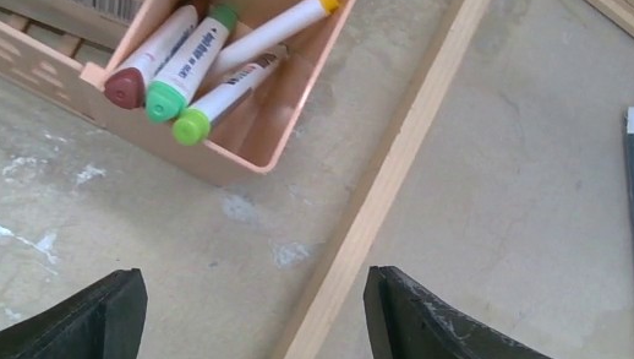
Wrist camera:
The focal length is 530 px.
Does the point at (492, 343) fall at a range of less than 7 cm from the camera?
[A] No
[B] Yes
=> A
Does the point at (466, 333) fall at a range of less than 15 cm from the camera?
[A] Yes
[B] No
=> A
Does the point at (304, 98) fall at a range of less than 26 cm from the camera?
[A] No
[B] Yes
=> B
Does the point at (132, 96) fall at a range of less than 40 cm from the camera?
[A] Yes
[B] No
=> A
